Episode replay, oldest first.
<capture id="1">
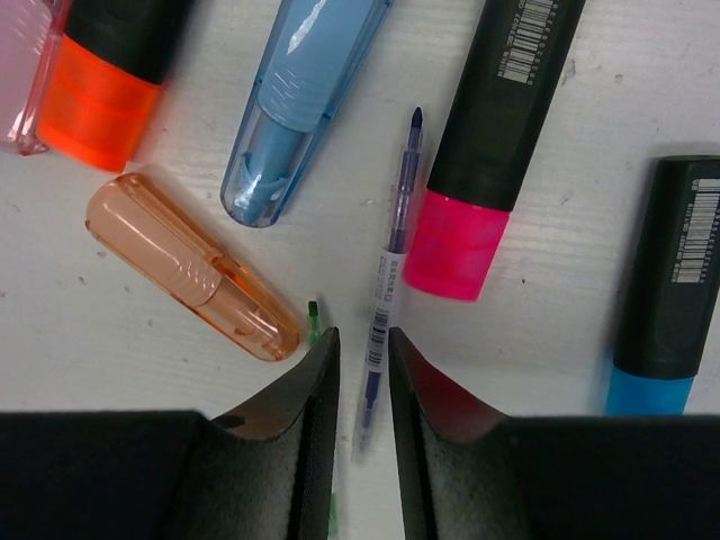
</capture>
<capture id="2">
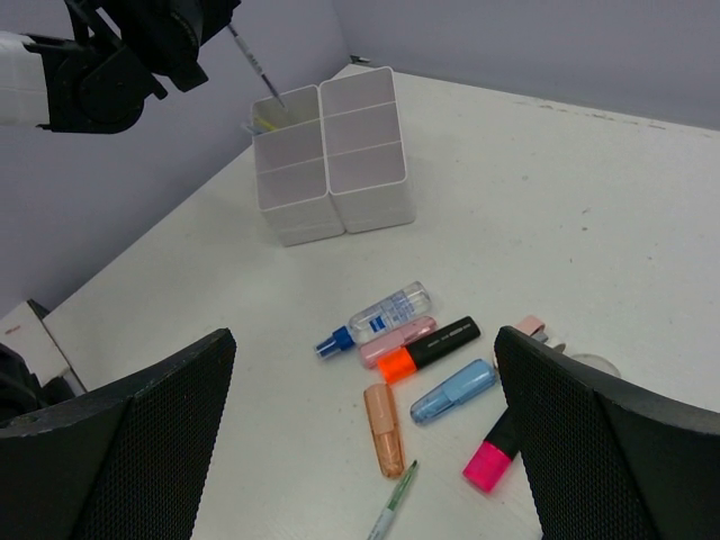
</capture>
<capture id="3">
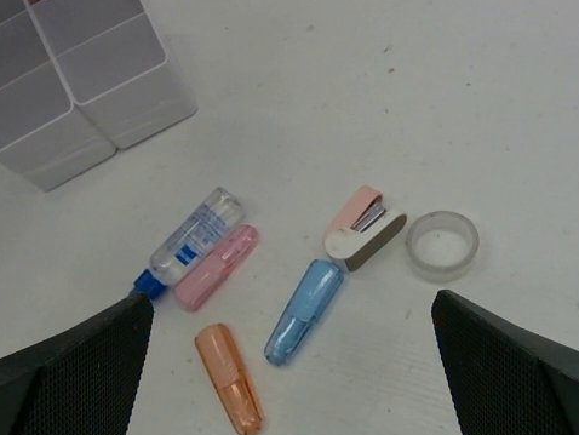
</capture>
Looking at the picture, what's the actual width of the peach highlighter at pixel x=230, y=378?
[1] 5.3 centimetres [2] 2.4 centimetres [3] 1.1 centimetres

[2]

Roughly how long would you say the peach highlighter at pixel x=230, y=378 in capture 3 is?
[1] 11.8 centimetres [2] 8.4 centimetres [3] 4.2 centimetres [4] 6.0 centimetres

[2]

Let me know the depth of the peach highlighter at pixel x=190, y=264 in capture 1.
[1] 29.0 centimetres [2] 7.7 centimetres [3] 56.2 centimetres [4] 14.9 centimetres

[4]

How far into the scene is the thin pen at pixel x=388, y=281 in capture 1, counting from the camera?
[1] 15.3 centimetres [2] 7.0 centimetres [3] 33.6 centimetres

[1]

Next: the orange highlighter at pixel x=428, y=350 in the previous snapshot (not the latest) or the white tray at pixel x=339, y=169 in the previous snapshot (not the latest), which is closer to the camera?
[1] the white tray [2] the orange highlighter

[2]

